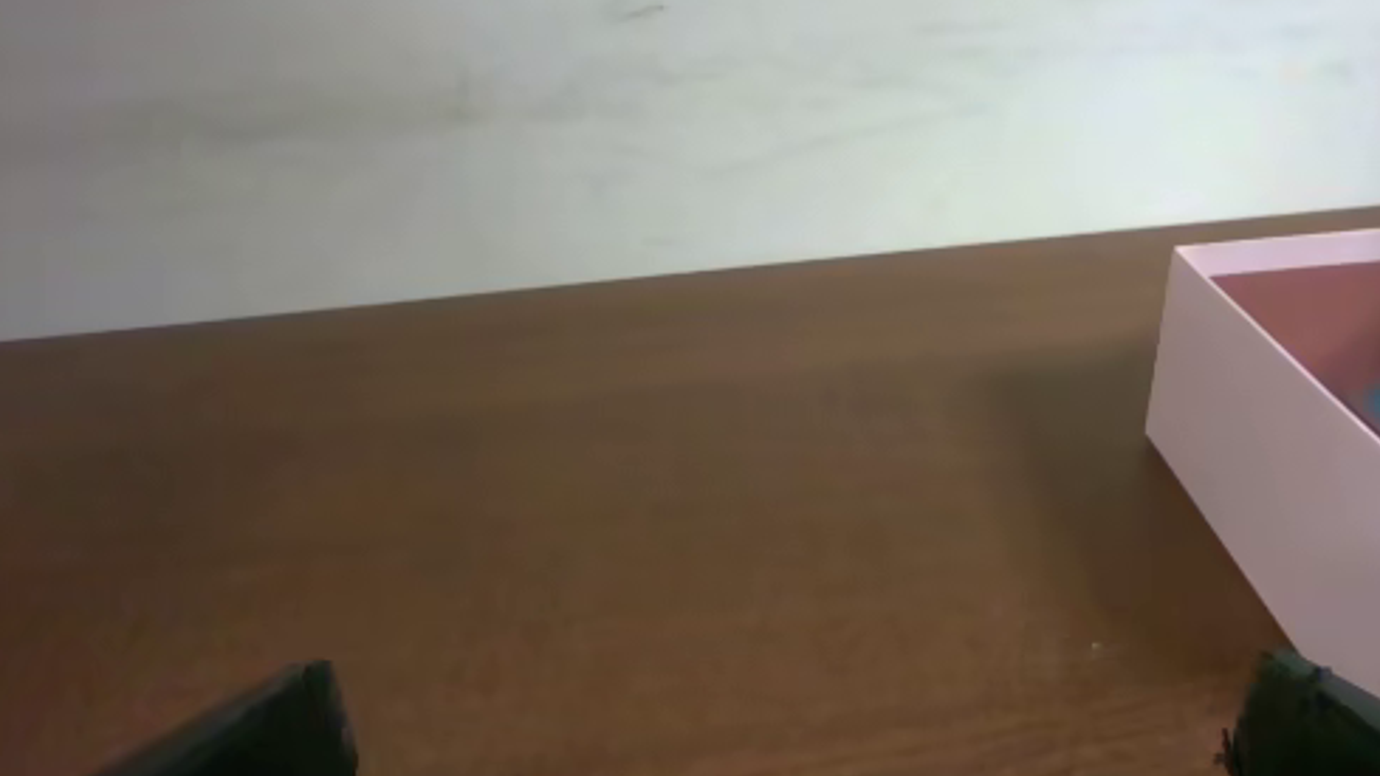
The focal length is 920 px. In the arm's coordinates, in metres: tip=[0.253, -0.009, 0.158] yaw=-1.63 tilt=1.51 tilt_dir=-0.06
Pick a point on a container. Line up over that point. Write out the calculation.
Container: pixel (1364, 548)
Spot straight below the gripper: below the picture
Error right in the picture ≈ 0.159 m
Error up in the picture ≈ 0.143 m
Picture right, in the arm's axes = (cos(yaw), sin(yaw)) = (cos(-1.63), sin(-1.63)) = (-0.059, -0.998)
Picture up, in the arm's axes = (-sin(yaw), cos(yaw)) = (0.998, -0.059)
Move = error right · picture right + error up · picture up = 0.159 · (-0.059, -0.998) + 0.143 · (0.998, -0.059) = (0.133, -0.167) m
New position = tip + move = (0.253, -0.009) + (0.133, -0.167) = (0.386, -0.176) m
Distance to move = √(0.133² + (-0.167)²) = 0.213 m
Lined up to begin with (within 0.02 m)? 0.213 ≥ 0.02, so no
